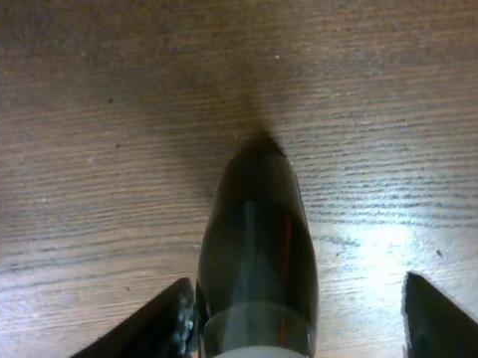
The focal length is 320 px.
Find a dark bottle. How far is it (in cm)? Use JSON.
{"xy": [256, 284], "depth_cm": 7.3}
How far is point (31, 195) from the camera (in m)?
0.141
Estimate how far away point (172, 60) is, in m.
0.124
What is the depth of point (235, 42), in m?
0.124
